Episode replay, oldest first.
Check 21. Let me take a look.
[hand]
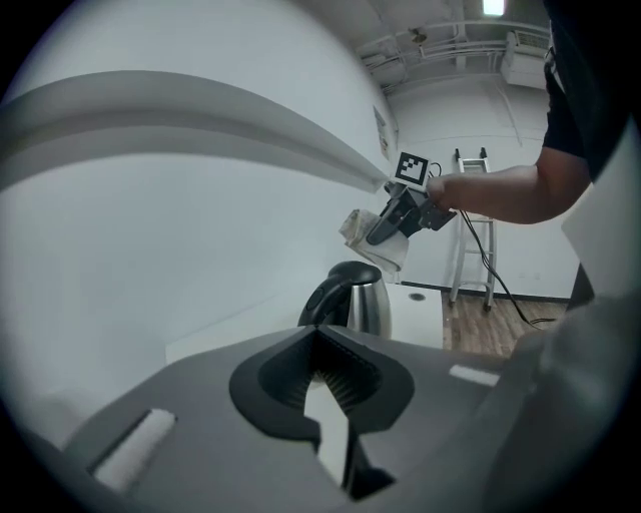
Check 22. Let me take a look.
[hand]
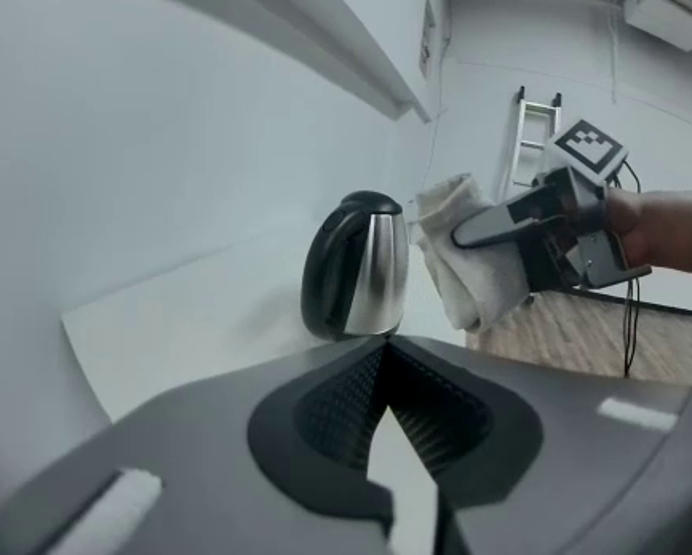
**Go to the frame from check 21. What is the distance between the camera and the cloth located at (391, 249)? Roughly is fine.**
The cloth located at (391, 249) sits about 292 mm away.

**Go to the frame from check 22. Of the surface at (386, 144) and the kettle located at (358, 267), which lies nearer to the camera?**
The kettle located at (358, 267) sits closer.

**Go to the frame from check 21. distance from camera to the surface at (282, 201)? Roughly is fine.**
613 mm from the camera.

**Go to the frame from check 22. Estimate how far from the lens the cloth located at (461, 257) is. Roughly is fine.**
202 mm, roughly.

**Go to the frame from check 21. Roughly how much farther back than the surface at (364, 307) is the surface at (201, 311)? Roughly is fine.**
Looks like 172 mm.

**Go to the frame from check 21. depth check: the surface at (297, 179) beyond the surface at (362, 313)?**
Yep.

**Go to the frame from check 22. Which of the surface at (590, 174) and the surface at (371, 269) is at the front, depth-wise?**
the surface at (590, 174)

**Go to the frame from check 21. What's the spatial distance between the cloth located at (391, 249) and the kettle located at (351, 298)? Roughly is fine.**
144 mm or so.

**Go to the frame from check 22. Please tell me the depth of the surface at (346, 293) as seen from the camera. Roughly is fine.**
Close to 337 mm.

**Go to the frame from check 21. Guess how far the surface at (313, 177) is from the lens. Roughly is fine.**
It's roughly 744 mm from the lens.

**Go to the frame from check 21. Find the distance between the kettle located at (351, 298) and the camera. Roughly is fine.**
Roughly 219 mm.

